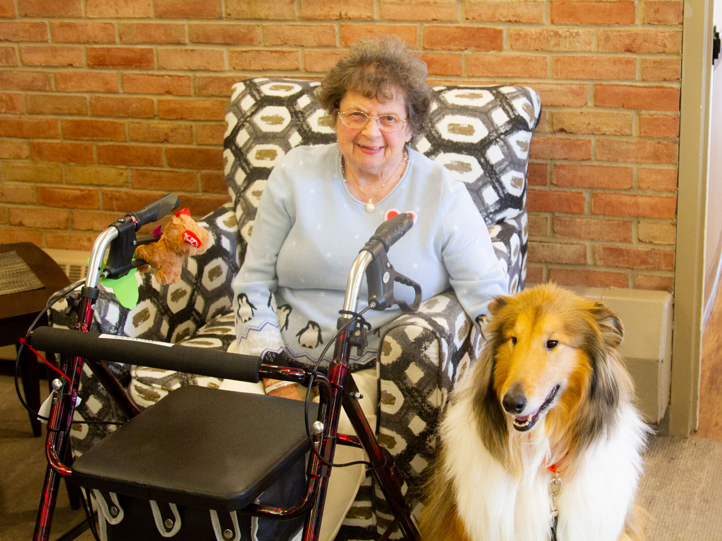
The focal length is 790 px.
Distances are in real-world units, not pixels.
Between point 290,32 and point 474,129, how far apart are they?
2.67 feet

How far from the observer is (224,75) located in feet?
9.16

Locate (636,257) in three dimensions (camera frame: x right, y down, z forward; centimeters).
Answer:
(88, -4, 250)

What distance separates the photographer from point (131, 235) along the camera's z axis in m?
1.61

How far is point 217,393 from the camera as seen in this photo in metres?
1.68

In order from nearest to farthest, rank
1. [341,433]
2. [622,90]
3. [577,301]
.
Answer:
[577,301] < [341,433] < [622,90]

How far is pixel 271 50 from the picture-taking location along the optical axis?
2706mm

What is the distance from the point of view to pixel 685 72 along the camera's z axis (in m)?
2.28

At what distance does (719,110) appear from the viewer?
3033 millimetres

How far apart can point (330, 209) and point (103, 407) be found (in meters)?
0.74

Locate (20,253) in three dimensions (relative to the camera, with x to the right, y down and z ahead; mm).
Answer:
(-1129, -55, 2635)

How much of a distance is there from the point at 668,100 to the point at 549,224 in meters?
0.53

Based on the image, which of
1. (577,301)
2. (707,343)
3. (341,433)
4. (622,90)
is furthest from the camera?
(707,343)

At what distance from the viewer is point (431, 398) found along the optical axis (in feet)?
5.53

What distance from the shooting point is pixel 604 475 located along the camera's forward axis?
1.44 meters

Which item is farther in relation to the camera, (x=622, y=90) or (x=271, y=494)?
(x=622, y=90)

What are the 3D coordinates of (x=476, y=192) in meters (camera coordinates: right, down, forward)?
(0.33, -0.22, 2.22)

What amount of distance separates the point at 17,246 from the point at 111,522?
150 centimetres

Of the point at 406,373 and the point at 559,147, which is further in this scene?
the point at 559,147

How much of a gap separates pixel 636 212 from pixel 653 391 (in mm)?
560

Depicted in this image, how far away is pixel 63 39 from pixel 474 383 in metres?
2.23

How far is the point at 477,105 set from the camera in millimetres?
2266

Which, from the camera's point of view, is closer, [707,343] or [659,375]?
[659,375]
